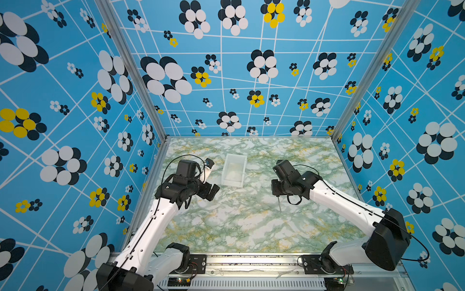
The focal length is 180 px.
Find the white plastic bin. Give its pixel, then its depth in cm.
(235, 164), 107.8 cm
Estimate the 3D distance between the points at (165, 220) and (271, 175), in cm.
68.0
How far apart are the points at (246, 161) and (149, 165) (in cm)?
60.3
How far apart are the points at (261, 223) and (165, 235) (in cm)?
45.4
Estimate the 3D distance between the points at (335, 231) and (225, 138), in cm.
81.4
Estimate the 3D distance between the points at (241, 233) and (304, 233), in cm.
29.5
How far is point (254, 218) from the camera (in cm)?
88.0
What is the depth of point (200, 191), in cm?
68.8
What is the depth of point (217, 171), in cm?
105.0
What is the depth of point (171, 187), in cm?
53.4
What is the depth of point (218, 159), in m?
1.109
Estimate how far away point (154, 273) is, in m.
0.485
